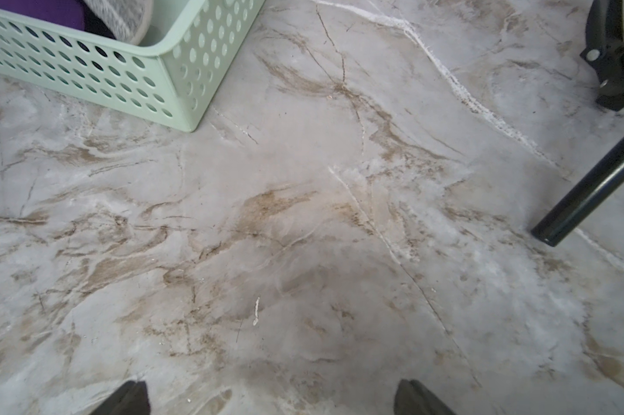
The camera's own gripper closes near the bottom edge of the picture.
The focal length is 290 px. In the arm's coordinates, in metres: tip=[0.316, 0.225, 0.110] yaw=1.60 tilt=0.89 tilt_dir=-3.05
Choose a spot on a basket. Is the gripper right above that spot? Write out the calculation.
Basket: at (115, 69)
Spot straight below the gripper: (286, 382)
Error right in the image ~ -0.118 m
Error up in the image ~ 0.188 m
Image right, in the arm's axes = (cos(yaw), sin(yaw)) = (cos(1.60), sin(1.60)) = (-0.029, 1.000)
Image up, in the arm's axes = (-sin(yaw), cos(yaw)) = (-1.000, -0.029)
Move = error right * image right + error up * image up = -0.118 * (-0.029, 1.000) + 0.188 * (-1.000, -0.029) = (-0.185, -0.123) m
New position = tip + move = (0.316, 0.225) + (-0.185, -0.123) = (0.131, 0.102) m
Length of the move = sqrt((-0.185)**2 + (-0.123)**2) = 0.222 m
Lined up (within 0.02 m)? 0.222 >= 0.02, so no
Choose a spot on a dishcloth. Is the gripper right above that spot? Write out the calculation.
Dishcloth: at (115, 0)
Spot straight below the gripper: (286, 382)
Error right in the image ~ -0.134 m
Error up in the image ~ 0.260 m
Image right, in the arm's axes = (cos(yaw), sin(yaw)) = (cos(1.60), sin(1.60)) = (-0.029, 1.000)
Image up, in the arm's axes = (-sin(yaw), cos(yaw)) = (-1.000, -0.029)
Move = error right * image right + error up * image up = -0.134 * (-0.029, 1.000) + 0.260 * (-1.000, -0.029) = (-0.256, -0.142) m
New position = tip + move = (0.316, 0.225) + (-0.256, -0.142) = (0.060, 0.083) m
Length of the move = sqrt((-0.256)**2 + (-0.142)**2) = 0.293 m
Lined up (within 0.02 m)? 0.293 >= 0.02, so no
